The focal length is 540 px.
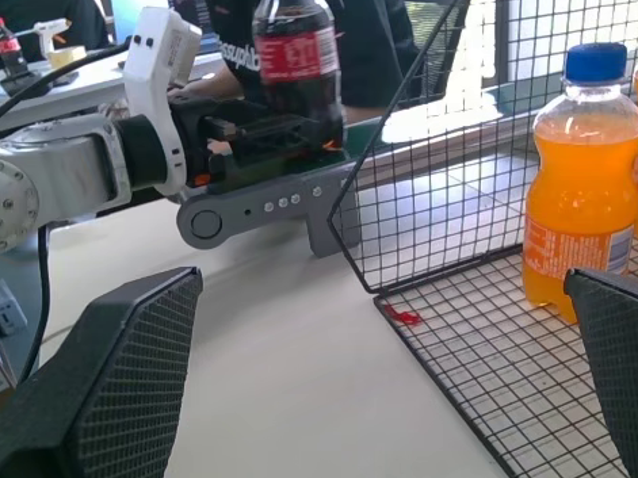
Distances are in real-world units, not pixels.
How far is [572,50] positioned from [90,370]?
289mm

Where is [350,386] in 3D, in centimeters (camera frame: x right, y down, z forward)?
(1.9, 8.6, 31.1)

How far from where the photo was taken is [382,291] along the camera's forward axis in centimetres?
38.5

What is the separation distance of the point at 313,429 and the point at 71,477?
0.243m

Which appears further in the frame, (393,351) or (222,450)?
(393,351)

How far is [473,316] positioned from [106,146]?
0.848 feet

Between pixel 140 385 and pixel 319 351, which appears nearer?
pixel 140 385

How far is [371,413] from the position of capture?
28.9cm

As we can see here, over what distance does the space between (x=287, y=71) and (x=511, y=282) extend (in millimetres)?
226

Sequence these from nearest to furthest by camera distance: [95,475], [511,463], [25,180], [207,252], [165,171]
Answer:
[95,475], [511,463], [25,180], [165,171], [207,252]

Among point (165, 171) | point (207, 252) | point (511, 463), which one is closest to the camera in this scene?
point (511, 463)

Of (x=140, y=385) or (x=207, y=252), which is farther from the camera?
(x=207, y=252)

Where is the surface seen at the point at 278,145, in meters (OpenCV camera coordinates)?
(-0.029, -0.068, 0.396)

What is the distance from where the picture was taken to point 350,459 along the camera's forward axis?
26.5cm

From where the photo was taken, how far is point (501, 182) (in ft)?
1.657

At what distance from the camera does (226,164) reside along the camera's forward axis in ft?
1.254

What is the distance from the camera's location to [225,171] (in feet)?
1.261

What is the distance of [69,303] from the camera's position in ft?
1.443

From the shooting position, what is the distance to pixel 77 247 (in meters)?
0.535

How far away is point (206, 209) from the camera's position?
38.5 cm

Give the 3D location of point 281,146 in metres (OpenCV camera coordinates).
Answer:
(-0.027, -0.068, 0.397)

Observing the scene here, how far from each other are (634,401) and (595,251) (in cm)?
24.5

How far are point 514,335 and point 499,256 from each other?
3.53 inches
